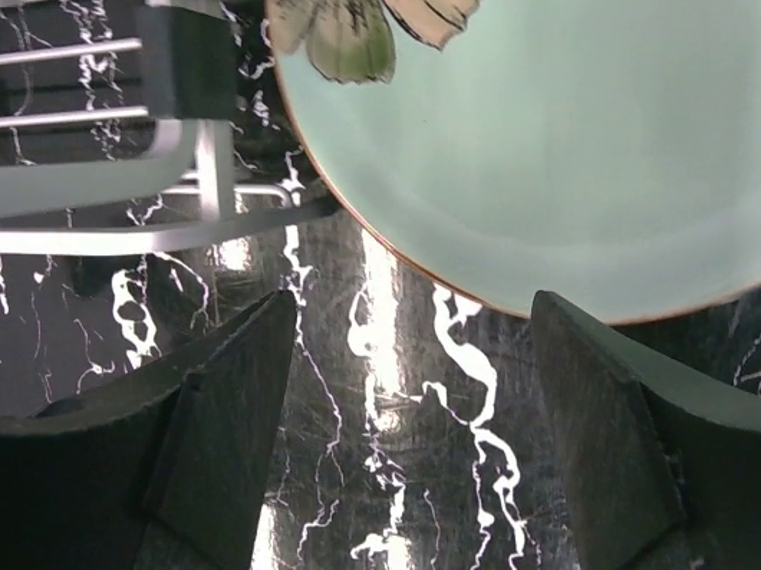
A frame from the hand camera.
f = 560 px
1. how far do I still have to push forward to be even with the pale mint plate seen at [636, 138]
about 5.0 centimetres
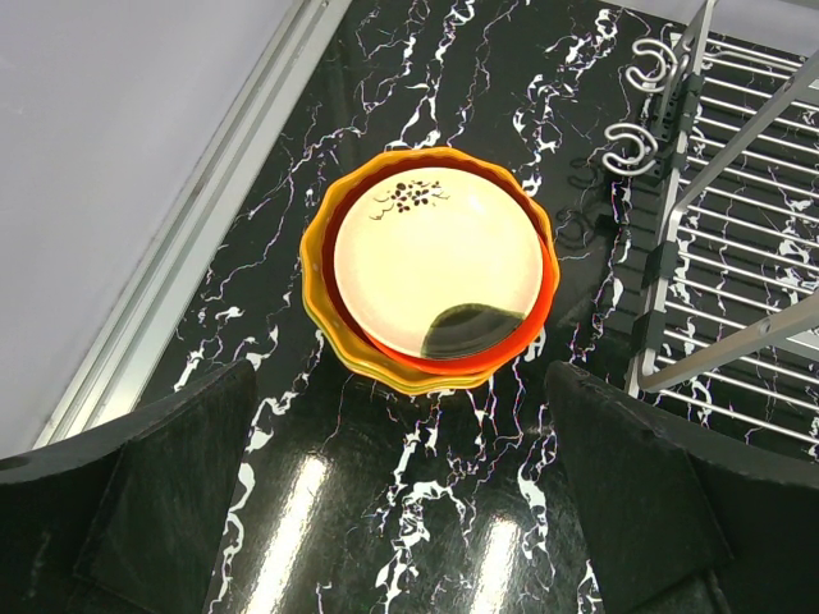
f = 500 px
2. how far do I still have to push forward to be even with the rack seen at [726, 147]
about 20.1 centimetres
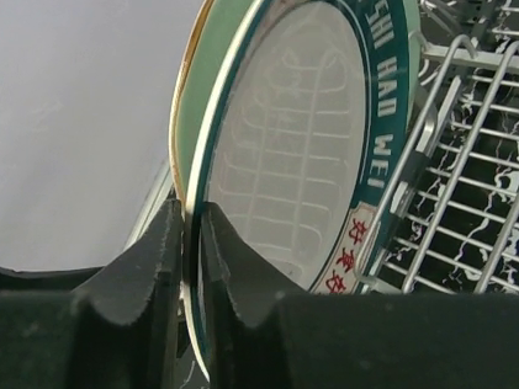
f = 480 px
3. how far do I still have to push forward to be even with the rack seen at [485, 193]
about 17.0 centimetres
